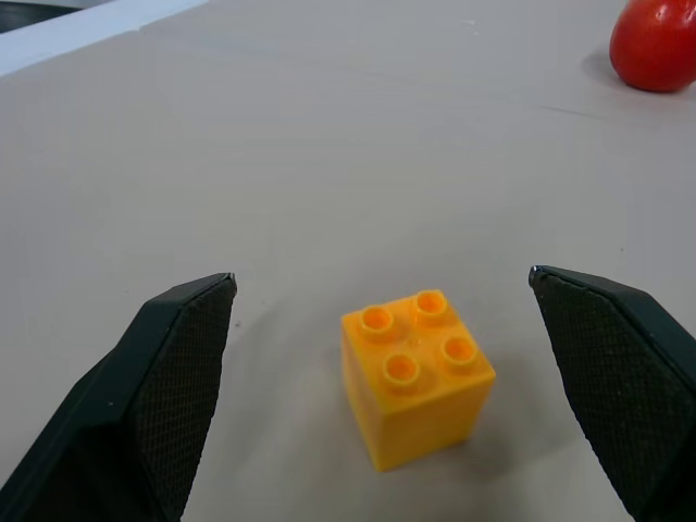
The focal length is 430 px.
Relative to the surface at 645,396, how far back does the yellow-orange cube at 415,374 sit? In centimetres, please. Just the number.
3.7
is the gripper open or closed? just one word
open
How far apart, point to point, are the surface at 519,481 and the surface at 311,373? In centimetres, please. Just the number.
6.5
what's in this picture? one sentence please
a yellow-orange toy block with four round studs on top sits on a pale surface between two dark gripper fingers, with a shiny red round object partly visible in the top right corner.
